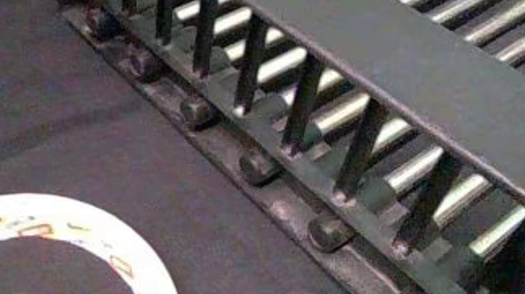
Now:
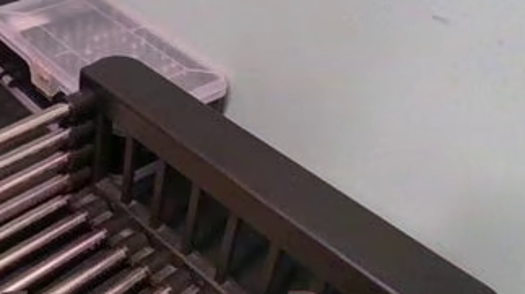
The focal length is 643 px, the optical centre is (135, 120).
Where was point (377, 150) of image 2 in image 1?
out of view
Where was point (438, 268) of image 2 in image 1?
out of view
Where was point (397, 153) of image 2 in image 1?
out of view
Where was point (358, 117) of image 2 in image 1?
out of view
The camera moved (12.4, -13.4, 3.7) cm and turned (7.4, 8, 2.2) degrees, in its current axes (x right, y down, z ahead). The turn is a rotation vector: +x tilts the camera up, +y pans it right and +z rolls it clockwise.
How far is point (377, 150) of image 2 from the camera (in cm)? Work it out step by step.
Match in image 1: out of view, so can't triangulate
Depth by eye ≈ 33.8 cm
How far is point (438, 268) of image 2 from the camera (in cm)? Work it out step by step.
Match in image 1: out of view, so can't triangulate
Depth by eye ≈ 23.6 cm
